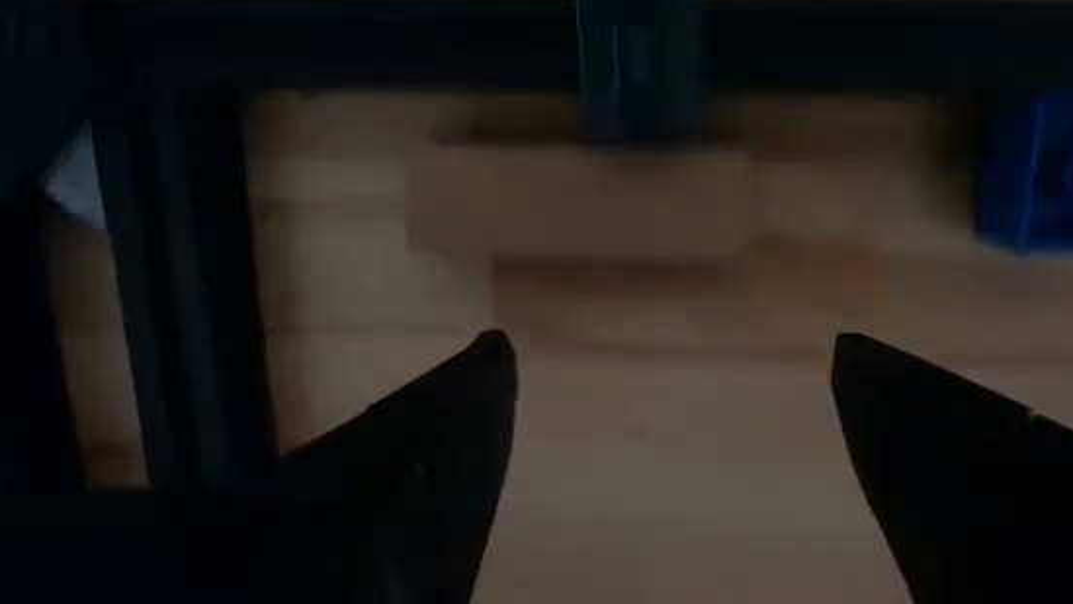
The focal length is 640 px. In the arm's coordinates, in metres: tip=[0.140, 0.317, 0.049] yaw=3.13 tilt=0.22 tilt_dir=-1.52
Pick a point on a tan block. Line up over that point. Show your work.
Tan block: at (581, 200)
Where the gripper would land: (671, 308)
Gap right in the image ≈ -0.021 m
Gap up in the image ≈ 0.028 m
Image right, in the arm's axes = (cos(yaw), sin(yaw)) = (cos(3.13), sin(3.13)) = (-1.000, 0.012)
Image up, in the arm's axes = (-sin(yaw), cos(yaw)) = (-0.012, -1.000)
Move = gap right × image right + gap up × image up = -0.021 × (-1.000, 0.012) + 0.028 × (-0.012, -1.000) = (0.021, -0.028) m
New position = tip + move = (0.140, 0.317) + (0.021, -0.028) = (0.161, 0.289) m
Distance to move = √(0.021² + (-0.028)²) = 0.035 m
Lined up already (within 0.02 m)? 0.035 ≥ 0.02, so no
